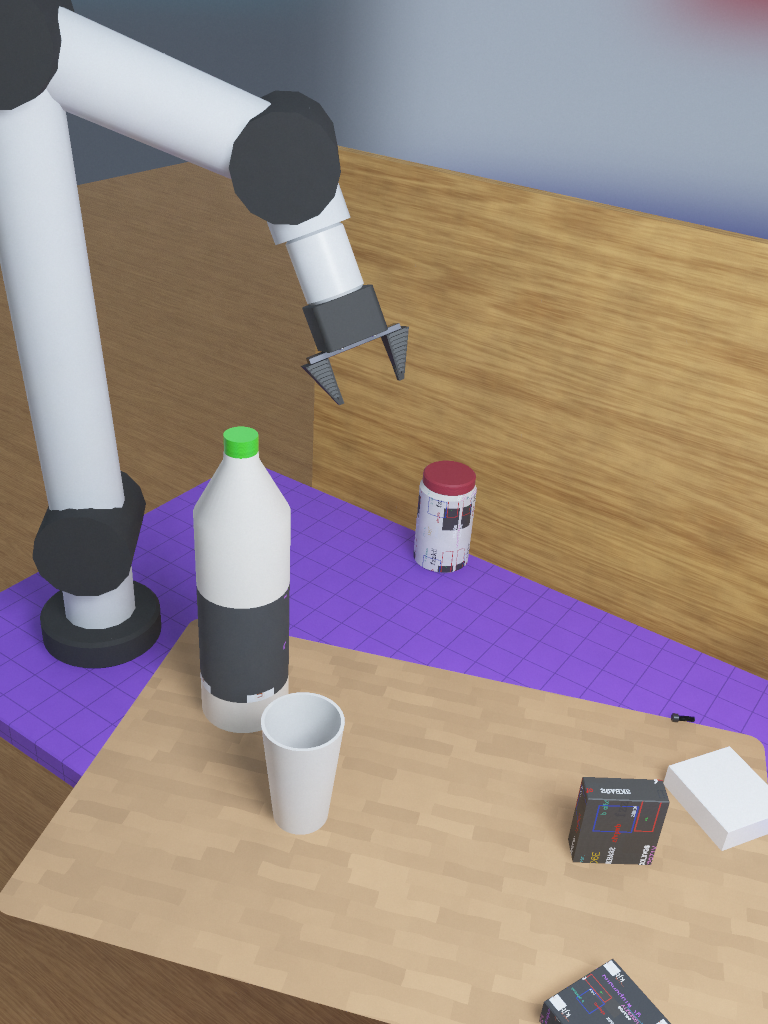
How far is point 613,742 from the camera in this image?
1.016m

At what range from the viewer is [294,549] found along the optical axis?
50.30 inches

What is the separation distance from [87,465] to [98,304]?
345.3 cm

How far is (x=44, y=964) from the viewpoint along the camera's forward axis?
164.9 cm

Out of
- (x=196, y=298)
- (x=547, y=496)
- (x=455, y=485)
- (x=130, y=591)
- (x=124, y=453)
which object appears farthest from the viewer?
(x=196, y=298)

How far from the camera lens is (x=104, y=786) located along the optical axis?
926 mm

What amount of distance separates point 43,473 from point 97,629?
7.22 inches

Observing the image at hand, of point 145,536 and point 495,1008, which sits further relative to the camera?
point 145,536

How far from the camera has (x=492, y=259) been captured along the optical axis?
1.299 m

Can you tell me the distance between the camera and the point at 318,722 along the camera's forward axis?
0.892 meters

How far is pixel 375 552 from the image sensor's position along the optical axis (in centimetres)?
128.3

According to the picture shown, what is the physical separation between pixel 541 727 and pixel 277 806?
297 millimetres

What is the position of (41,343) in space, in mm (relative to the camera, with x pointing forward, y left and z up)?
(894, 306, 150)

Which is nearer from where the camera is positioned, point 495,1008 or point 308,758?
point 495,1008

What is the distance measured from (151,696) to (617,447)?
0.667 meters

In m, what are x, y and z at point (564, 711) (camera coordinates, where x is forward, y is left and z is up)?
(1.050, -0.189, -0.209)

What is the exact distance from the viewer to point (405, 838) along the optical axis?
89.6 cm
